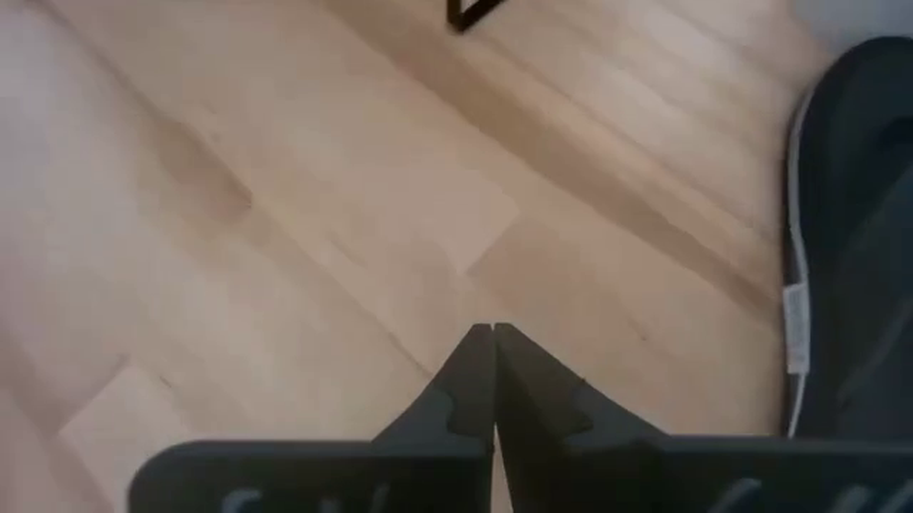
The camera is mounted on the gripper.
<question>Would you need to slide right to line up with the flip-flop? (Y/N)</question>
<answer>Y.</answer>
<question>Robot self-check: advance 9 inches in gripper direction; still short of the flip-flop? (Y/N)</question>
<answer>N.</answer>
